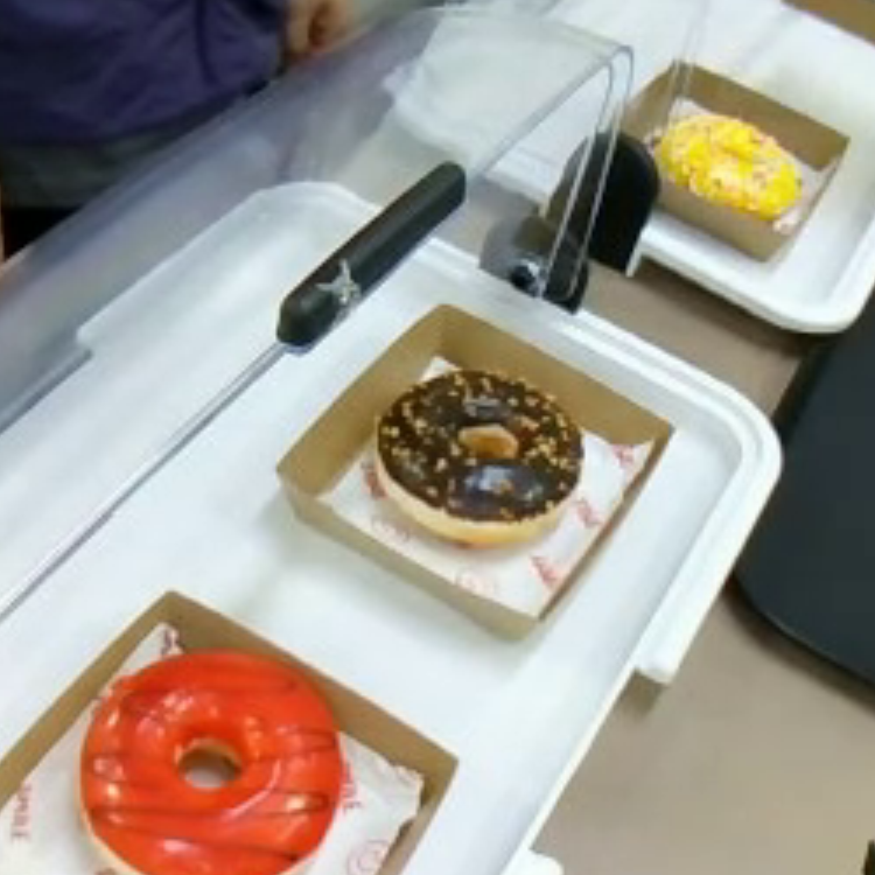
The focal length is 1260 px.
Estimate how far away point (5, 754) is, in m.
0.446
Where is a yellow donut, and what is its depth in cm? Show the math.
Pixel: (719, 159)
Edges: (661, 138), (799, 187)
Span in the image = √((799 − 661)² + (187 − 138)²) = 146 px
Actual span ≈ 9.1 cm
Depth = focal length × actual span ÷ span in the image = 1260 × 9.1 ÷ 146 = 78.5 cm
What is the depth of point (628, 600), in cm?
54.7
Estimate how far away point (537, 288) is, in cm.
61.2
